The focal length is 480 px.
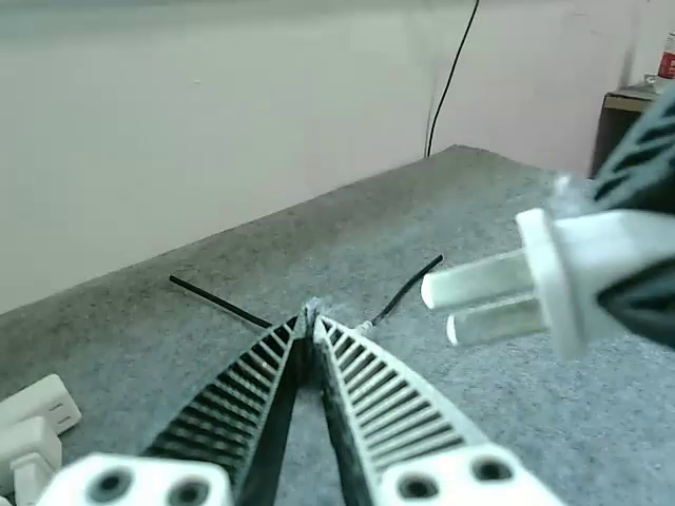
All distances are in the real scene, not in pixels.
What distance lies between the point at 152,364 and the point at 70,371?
0.056 m

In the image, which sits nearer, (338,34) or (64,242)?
(64,242)

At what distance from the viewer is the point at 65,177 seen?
399 millimetres

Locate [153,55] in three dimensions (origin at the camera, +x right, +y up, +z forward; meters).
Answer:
(-0.158, 0.168, 0.410)

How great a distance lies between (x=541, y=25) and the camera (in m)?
0.755

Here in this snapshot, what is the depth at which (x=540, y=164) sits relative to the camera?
0.902m

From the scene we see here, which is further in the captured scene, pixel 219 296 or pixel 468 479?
pixel 219 296

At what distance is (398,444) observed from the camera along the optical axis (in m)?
0.084

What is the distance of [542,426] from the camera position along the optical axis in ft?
0.880

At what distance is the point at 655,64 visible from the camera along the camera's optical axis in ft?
3.577

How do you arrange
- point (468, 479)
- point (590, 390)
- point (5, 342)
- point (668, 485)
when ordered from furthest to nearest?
1. point (5, 342)
2. point (590, 390)
3. point (668, 485)
4. point (468, 479)

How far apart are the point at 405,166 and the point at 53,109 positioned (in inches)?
17.10

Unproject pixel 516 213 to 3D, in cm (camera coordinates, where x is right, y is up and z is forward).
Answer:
(19.3, 4.2, 51.6)

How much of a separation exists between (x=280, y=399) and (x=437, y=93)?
2.041 feet

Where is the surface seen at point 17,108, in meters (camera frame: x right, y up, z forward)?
(-0.243, 0.109, 0.361)

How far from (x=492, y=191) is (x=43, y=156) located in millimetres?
464

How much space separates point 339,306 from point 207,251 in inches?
6.59

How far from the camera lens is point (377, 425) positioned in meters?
0.089

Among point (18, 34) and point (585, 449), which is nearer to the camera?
point (585, 449)

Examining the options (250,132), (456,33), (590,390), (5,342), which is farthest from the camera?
(456,33)

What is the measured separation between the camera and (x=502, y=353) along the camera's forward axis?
32.2cm

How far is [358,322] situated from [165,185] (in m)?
0.234

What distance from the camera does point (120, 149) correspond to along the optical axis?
41.8cm
